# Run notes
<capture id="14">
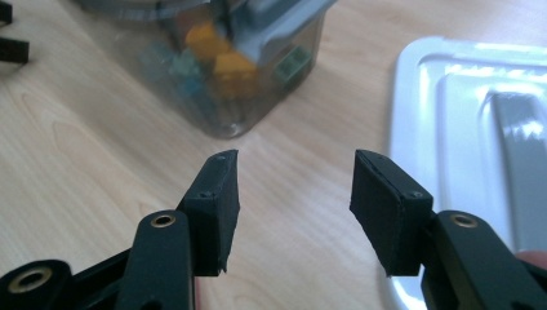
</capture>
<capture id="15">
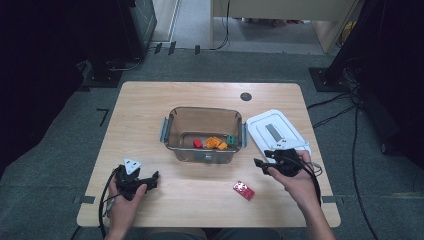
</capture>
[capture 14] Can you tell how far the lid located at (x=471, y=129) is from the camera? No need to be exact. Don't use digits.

Twenty centimetres

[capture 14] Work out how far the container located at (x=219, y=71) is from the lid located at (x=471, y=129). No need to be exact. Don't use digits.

Eighteen centimetres

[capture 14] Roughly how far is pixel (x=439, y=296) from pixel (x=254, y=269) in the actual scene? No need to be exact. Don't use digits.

Thirteen centimetres

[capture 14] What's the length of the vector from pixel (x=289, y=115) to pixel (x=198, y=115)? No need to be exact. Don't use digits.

Eight centimetres

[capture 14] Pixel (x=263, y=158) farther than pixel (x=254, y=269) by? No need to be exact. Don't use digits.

Four centimetres

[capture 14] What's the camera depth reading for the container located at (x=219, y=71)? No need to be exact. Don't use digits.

Fifteen centimetres

